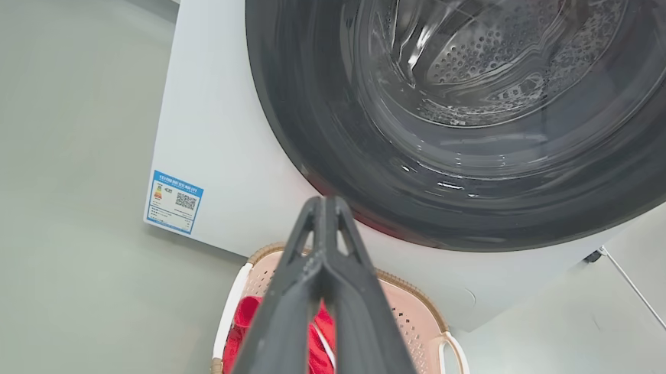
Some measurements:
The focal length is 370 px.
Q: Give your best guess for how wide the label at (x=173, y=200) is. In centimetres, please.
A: roughly 7 centimetres
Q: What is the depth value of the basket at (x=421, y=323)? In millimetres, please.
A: Depth: 524 millimetres.
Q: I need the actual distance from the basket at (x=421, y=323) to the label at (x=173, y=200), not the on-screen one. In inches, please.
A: 16 inches
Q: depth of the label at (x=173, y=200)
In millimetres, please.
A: 545 millimetres or so.
